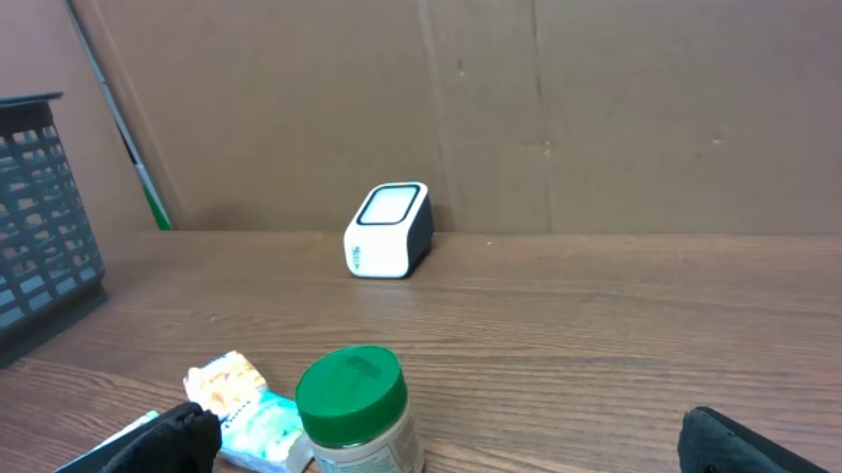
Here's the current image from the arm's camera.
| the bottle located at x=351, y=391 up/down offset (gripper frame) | down 11.4 cm |
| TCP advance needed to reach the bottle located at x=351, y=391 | 14.4 cm |
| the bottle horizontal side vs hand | left |
